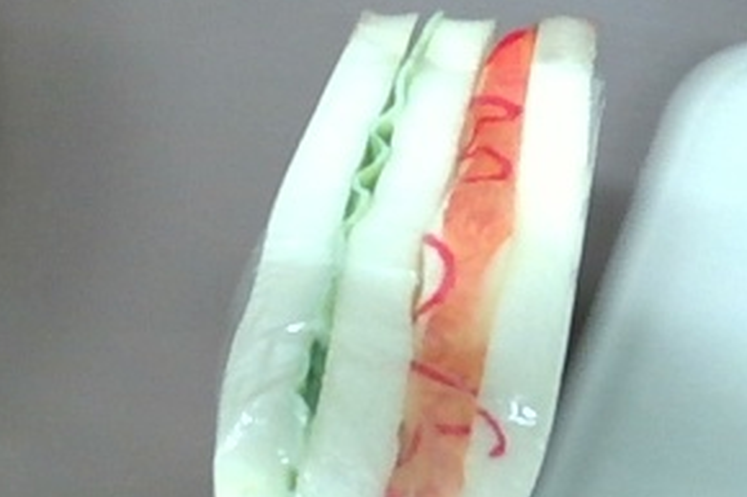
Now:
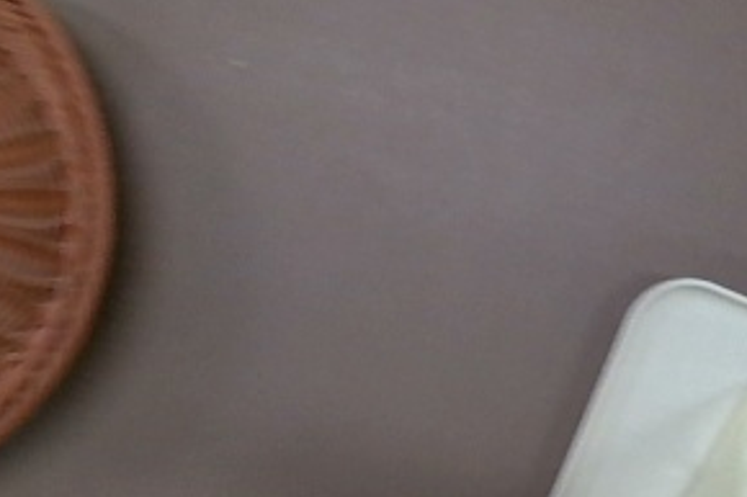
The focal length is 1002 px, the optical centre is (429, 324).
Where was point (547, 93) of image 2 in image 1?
out of view
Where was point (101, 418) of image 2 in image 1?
out of view
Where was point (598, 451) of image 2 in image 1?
[638, 322]
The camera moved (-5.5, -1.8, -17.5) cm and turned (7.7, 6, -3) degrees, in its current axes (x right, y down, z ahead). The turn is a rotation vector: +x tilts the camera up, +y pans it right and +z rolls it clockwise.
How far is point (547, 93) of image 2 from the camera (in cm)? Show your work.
In image 1: out of view, so can't triangulate
Depth: about 52.3 cm
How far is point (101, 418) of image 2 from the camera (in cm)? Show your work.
In image 1: out of view, so can't triangulate
Depth: about 54.3 cm
